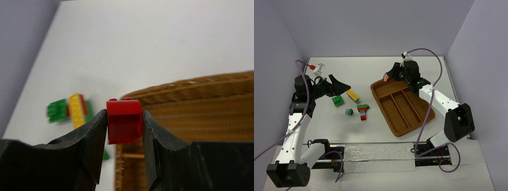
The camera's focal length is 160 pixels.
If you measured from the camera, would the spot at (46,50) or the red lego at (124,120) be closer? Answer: red lego at (124,120)
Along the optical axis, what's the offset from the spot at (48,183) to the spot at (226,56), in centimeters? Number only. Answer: 26.3
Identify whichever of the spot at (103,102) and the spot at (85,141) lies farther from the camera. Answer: spot at (103,102)
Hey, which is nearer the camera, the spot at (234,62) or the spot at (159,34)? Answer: spot at (234,62)
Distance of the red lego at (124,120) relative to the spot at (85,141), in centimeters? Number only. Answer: 6.6
